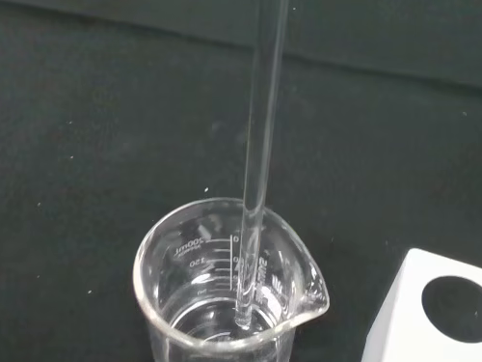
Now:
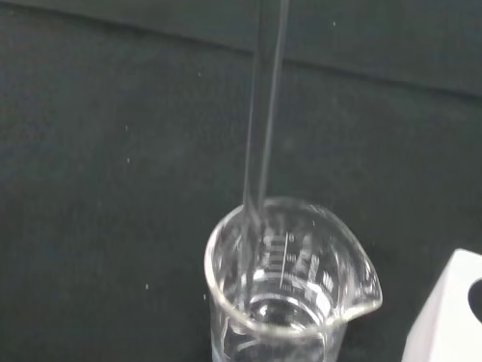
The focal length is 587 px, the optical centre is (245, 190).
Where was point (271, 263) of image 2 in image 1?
[216, 265]
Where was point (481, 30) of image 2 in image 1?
[445, 12]
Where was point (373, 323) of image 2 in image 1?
[330, 322]
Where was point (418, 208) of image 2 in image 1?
[379, 200]
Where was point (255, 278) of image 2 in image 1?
[200, 282]
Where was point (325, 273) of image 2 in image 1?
[273, 275]
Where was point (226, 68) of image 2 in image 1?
[179, 56]
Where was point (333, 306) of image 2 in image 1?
[283, 309]
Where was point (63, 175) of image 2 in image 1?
[1, 175]
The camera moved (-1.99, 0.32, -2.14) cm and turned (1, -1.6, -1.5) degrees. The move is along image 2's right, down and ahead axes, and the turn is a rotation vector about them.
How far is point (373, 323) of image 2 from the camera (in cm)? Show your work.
In image 1: (330, 322)
Lens distortion: small
Corrected for the turn = (330, 322) rotated by (-1, 1.6, 1.5) degrees = (344, 336)
Disparity in x = 344 - 373 = -29 px
Pixels from centre = 344 - 245 = 99 px
Depth = (focal length × move right - pixels from centre × move ahead) / disparity = (587 × (-1.99) - 99 × (-2.14)) / (-29) = (-1168.13 - (-211.86)) / (-29) = -956.27 / (-29) = 33.0 cm
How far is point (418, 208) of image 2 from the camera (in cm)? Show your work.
In image 1: (379, 200)
Lens distortion: small
Corrected for the turn = (379, 200) rotated by (-1, 1.6, 1.5) degrees = (396, 214)
Disparity in x = 396 - 418 = -22 px
Pixels from centre = 396 - 245 = 151 px
Depth = (focal length × move right - pixels from centre × move ahead) / disparity = (587 × (-1.99) - 151 × (-2.14)) / (-22) = (-1168.13 - (-323.14)) / (-22) = -844.99 / (-22) = 38.4 cm
